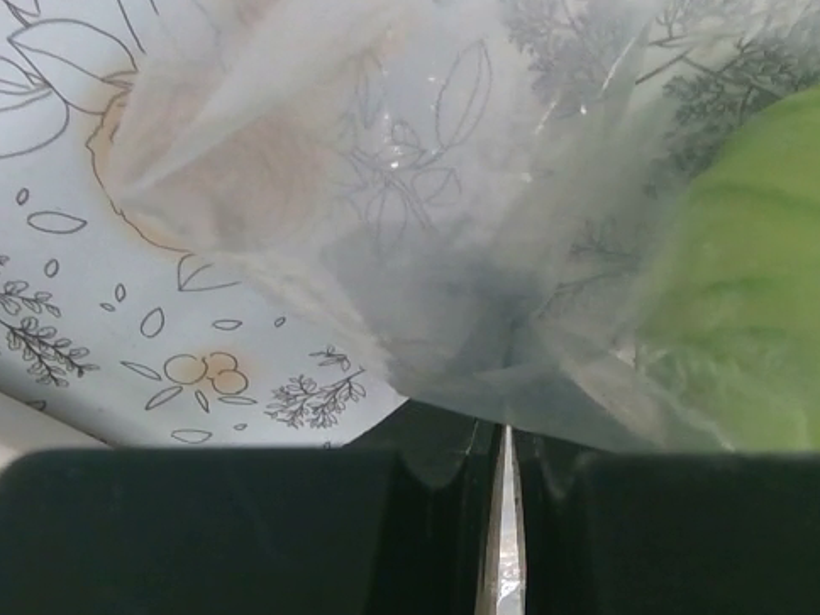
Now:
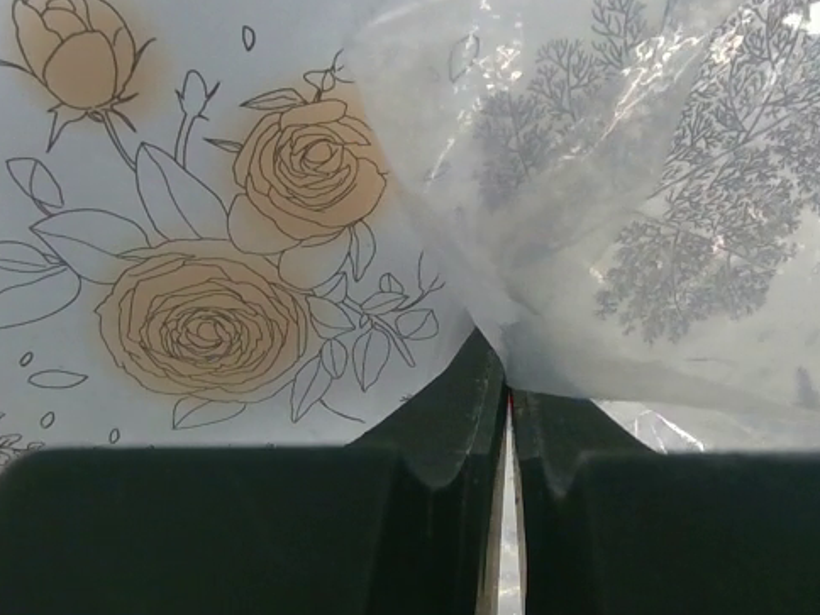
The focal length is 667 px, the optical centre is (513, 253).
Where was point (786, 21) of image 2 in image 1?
out of view
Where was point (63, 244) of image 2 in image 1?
[45, 62]
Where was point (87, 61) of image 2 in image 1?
out of view
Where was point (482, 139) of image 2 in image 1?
out of view
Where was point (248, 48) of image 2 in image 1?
out of view
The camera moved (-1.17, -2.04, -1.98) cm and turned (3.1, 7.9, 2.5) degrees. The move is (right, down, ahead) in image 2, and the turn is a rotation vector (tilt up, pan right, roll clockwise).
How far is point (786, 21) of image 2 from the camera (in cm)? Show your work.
In image 1: out of view, so can't triangulate
Estimated depth: about 12.9 cm
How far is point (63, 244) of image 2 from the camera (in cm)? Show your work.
In image 1: (45, 62)
Lens distortion: small
Without the rotation = (45, 62) rotated by (-3.1, -7.9, -2.5) degrees = (-108, 105)
Shift in x = -108 - 63 = -171 px
Pixels from centre = -108 - 513 = -621 px
Depth = (focal length * move right - pixels from centre * move ahead) / shift = (667 * (-1.17) - (-621) * (-1.98)) / (-171) = (-780.39 - 1229.58) / (-171) = -2009.97 / (-171) = 11.8 cm
